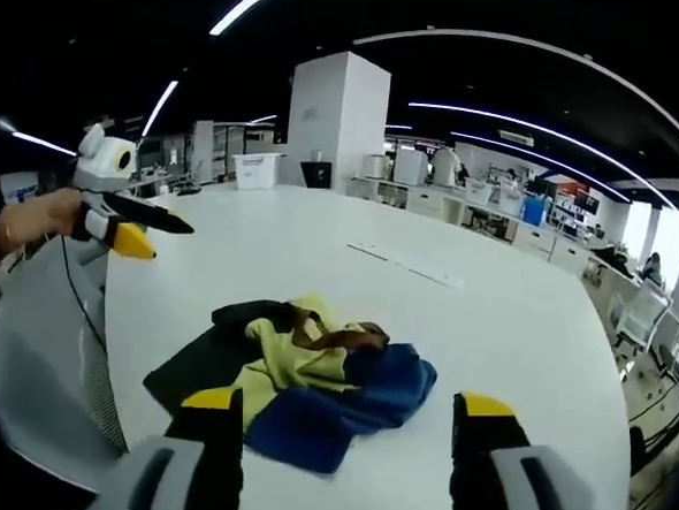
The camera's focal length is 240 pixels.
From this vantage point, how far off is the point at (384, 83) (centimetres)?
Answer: 281.8
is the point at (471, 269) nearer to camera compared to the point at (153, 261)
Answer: Nope
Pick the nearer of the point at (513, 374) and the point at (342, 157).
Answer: point at (513, 374)
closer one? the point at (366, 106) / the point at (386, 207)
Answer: point at (386, 207)
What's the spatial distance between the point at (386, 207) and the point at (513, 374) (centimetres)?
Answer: 97.1
